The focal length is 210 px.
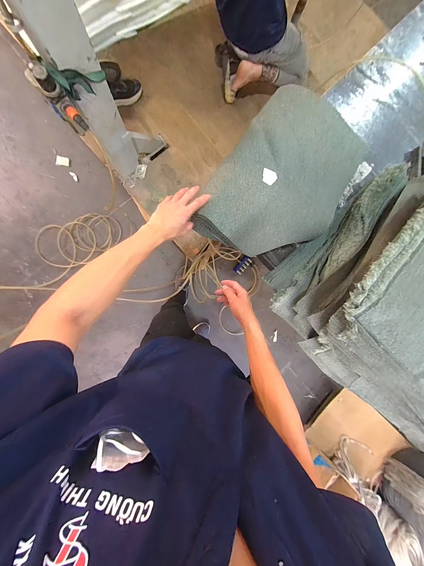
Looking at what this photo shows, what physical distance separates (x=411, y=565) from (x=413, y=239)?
2.13 m

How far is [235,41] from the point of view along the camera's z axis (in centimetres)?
98.1

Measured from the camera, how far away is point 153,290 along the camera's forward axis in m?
1.34

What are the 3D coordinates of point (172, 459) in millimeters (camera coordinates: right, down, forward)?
(-37, 164, 196)

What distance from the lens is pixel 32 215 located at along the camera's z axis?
53.07 inches

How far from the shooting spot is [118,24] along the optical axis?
1263 millimetres

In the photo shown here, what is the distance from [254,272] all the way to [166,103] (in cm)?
116.2

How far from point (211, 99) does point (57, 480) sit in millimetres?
1640

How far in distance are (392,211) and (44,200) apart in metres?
1.80

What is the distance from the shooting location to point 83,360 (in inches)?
49.94

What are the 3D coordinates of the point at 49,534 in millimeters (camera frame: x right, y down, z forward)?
(-103, 159, 133)

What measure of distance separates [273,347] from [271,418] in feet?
3.98

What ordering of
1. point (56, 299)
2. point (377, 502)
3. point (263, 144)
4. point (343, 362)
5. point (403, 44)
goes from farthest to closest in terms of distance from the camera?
point (377, 502)
point (403, 44)
point (263, 144)
point (343, 362)
point (56, 299)

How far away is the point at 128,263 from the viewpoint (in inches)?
16.26

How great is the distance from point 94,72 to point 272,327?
156.2cm

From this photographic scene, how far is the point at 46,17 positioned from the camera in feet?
1.52

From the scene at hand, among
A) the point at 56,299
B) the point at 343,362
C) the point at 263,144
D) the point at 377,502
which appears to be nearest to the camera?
the point at 56,299

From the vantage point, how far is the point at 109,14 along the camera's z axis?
1206 millimetres

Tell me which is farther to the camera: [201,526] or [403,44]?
[403,44]

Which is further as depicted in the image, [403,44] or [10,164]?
[10,164]

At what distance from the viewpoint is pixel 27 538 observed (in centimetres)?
13.0

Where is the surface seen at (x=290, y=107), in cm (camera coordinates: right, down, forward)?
(25.6, -57.1, 68.4)

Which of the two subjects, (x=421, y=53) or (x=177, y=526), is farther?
(x=421, y=53)
